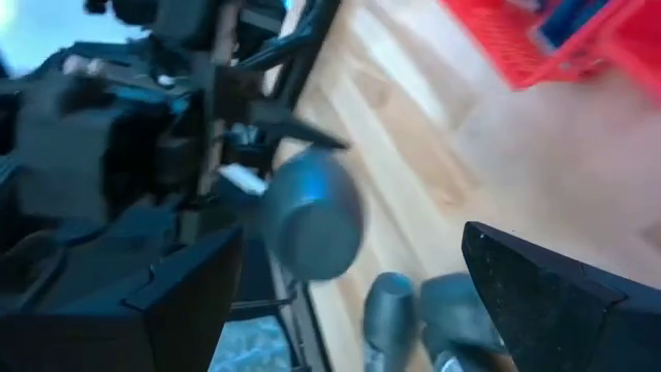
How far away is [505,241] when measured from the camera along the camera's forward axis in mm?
94

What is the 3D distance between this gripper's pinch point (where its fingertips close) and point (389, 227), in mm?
217

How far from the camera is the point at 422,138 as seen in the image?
0.961 ft

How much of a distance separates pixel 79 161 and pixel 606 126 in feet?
0.837

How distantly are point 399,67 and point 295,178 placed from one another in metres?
0.218

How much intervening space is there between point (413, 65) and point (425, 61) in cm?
1.5

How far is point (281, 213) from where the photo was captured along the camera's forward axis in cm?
15.3

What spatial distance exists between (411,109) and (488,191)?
4.36 inches

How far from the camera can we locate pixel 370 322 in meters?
0.270

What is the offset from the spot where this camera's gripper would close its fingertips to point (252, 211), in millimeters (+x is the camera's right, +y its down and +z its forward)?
(-54, -5, 82)

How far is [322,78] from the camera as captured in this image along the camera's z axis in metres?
0.463

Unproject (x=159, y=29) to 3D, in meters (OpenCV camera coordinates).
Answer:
(-0.084, -0.078, 0.165)

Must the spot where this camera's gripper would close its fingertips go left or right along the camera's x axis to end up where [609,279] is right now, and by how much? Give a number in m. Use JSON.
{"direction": "right", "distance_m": 0.049}

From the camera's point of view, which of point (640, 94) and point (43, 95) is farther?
point (640, 94)

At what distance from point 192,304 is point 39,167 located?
111 mm

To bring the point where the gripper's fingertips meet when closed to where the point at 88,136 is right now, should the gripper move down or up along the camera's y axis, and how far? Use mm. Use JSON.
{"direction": "up", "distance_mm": 39}

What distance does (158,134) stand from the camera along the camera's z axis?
0.565ft

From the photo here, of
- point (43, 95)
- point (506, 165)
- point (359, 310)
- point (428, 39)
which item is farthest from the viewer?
point (359, 310)

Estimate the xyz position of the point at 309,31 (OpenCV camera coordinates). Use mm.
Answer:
(-27, -211, 455)

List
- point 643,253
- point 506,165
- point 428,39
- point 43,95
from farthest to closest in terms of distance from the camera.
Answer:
point 428,39 > point 506,165 > point 643,253 > point 43,95

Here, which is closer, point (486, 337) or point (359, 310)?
point (486, 337)

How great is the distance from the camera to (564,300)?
0.237 ft

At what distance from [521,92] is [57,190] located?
0.857ft

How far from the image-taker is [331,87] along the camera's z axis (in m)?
0.440

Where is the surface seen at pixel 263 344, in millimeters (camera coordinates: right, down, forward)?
(-360, 870, 1849)

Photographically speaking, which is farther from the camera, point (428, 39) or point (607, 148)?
point (428, 39)

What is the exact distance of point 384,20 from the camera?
0.355 meters
